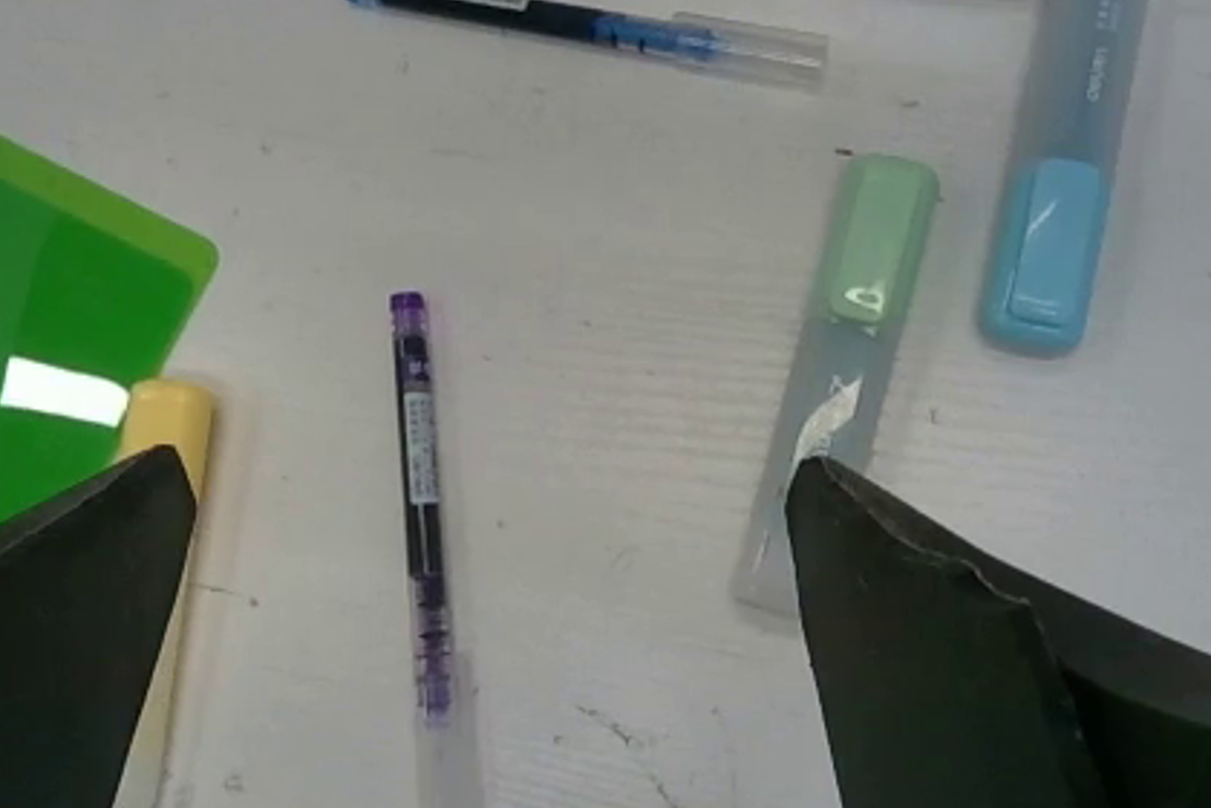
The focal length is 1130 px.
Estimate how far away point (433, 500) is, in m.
0.302
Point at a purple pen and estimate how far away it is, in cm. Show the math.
Position in the image: (433, 644)
Opposite edges: (407, 296), (439, 727)
Size in the image = √((439 − 407)² + (727 − 296)²) = 432 px
True size ≈ 11.5 cm
Distance from the camera = focal length × true size / size in the image = 1130 × 11.5 / 432 = 30.1 cm
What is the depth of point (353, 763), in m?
0.298
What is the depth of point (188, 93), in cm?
34.3
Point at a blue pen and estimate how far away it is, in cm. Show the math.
Position in the image: (1056, 209)
Opposite edges: (1022, 116), (1121, 136)
Size in the image = √((1121 − 1022)² + (136 − 116)²) = 101 px
True size ≈ 2.4 cm
Distance from the camera = focal length × true size / size in the image = 1130 × 2.4 / 101 = 26.9 cm
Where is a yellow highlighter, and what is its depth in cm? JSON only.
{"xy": [171, 414], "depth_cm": 30.8}
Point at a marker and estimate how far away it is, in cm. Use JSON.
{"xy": [690, 38], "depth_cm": 30.9}
